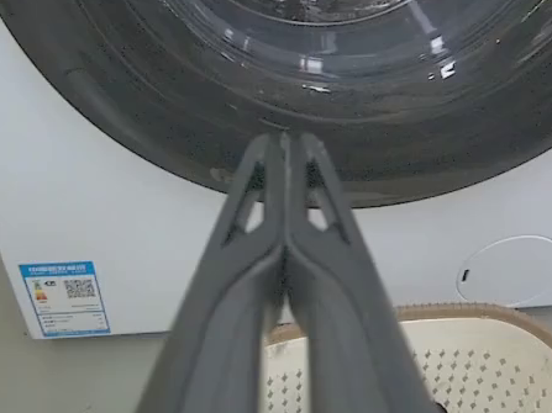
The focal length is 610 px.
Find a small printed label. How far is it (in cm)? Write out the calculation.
Location: (64, 290)
Opposite edges: (33, 307), (99, 289)
Span in the image = √((99 - 33)² + (307 - 289)²) = 68 px
Actual span ≈ 7.1 cm
Distance from the camera = focal length · actual span / span in the image = 610 · 7.1 / 68 = 63.7 cm
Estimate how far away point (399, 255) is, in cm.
60.4
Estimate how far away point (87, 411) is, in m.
0.597
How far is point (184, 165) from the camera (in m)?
0.470
